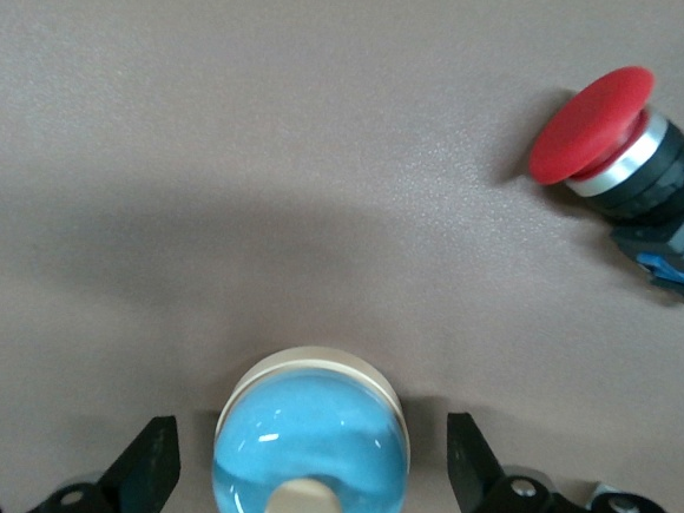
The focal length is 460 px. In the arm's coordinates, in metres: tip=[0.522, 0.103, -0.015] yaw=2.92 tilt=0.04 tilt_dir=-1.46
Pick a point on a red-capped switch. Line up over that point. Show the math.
Red-capped switch: pixel (623, 160)
Spot straight below the gripper: (312, 422)
Error right in the image ≈ 0.086 m
Error up in the image ≈ 0.087 m
Image right, in the arm's axes = (cos(yaw), sin(yaw)) = (cos(2.92), sin(2.92)) = (-0.976, 0.220)
Image up, in the arm's axes = (-sin(yaw), cos(yaw)) = (-0.220, -0.976)
Move = error right × image right + error up × image up = 0.086 × (-0.976, 0.220) + 0.087 × (-0.220, -0.976) = (-0.103, -0.066) m
Target = tip + move = (0.522, 0.103) + (-0.103, -0.066) = (0.419, 0.037) m
Length of the move = √((-0.103)² + (-0.066)²) = 0.122 m
Lined up before moving (within 0.02 m)? 0.122 ≥ 0.02, so no
